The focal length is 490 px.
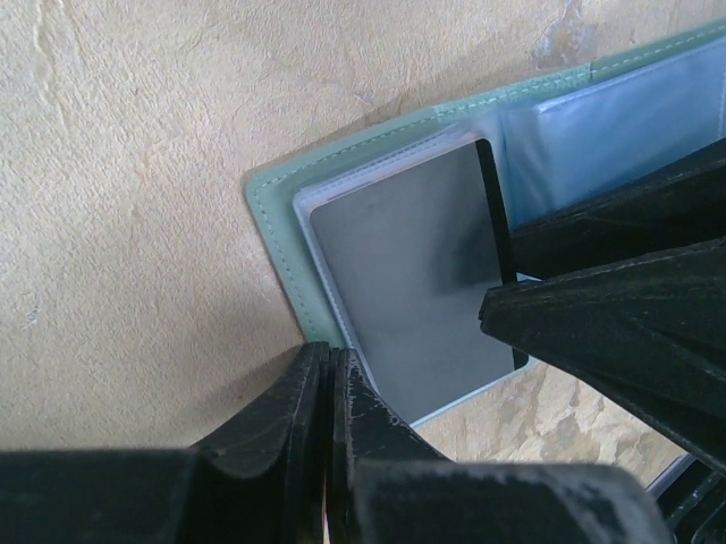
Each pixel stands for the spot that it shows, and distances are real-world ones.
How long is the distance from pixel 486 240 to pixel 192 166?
0.09 meters

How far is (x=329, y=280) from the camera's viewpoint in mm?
144

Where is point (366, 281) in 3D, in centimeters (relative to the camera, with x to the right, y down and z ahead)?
(0.1, 0.3, 14.7)

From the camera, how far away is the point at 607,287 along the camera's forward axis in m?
0.11

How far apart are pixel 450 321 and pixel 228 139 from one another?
0.292 feet

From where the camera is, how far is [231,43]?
11.9 cm

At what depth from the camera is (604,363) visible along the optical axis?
0.12 m

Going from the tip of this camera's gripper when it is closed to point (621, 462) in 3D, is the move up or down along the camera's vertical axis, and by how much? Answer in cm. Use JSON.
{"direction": "down", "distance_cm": 7.6}

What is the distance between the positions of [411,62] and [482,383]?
4.38 inches

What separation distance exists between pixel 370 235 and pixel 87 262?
74mm

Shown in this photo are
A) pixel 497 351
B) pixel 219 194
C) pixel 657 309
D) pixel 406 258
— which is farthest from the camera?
pixel 497 351

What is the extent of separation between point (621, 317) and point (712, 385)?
25mm

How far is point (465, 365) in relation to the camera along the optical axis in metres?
0.17

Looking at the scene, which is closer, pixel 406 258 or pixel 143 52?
pixel 143 52

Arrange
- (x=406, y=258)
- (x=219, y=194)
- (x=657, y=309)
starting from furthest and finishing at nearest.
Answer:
(x=406, y=258)
(x=219, y=194)
(x=657, y=309)

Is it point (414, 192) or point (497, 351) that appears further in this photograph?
point (497, 351)

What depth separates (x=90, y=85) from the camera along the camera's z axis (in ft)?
0.35

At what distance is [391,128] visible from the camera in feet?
0.47

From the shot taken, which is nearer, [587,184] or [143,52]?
[143,52]

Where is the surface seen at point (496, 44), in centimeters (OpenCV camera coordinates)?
(4.2, -7.2, 15.4)

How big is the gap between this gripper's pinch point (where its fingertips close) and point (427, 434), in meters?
0.06

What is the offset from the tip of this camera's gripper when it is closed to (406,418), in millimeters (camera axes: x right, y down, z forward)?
(25, 26, 22)

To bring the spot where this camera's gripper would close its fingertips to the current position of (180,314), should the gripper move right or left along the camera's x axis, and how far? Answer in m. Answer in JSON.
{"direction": "left", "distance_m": 0.039}

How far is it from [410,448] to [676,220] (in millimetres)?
101

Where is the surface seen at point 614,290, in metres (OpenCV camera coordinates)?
(0.055, 0.004, 0.108)

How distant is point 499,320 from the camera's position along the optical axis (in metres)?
0.13

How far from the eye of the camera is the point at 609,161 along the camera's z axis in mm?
146
